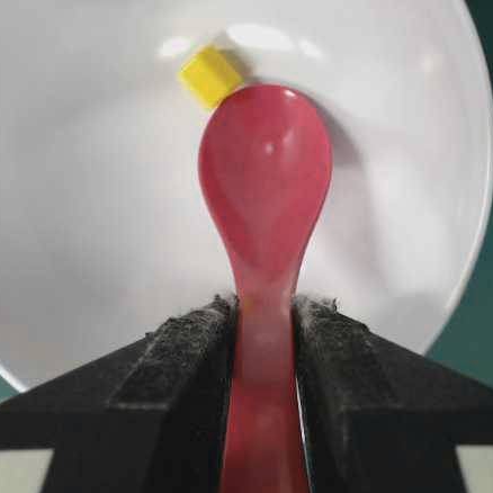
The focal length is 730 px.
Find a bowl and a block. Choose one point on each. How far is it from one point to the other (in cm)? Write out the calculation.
Bowl: pixel (56, 203), depth ~ 22.3 cm
Block: pixel (211, 75), depth ~ 21.1 cm
Offset across the image ~ 6.0 cm
Depth offset = 22.3 - 21.1 = 1.2 cm
Distance = sqrt(offset across the image**2 + depth offset**2) = sqrt(6.0**2 + 1.2**2) = 6.1 cm
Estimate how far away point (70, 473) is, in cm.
7.8
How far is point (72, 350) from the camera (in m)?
0.212
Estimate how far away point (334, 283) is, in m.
0.214
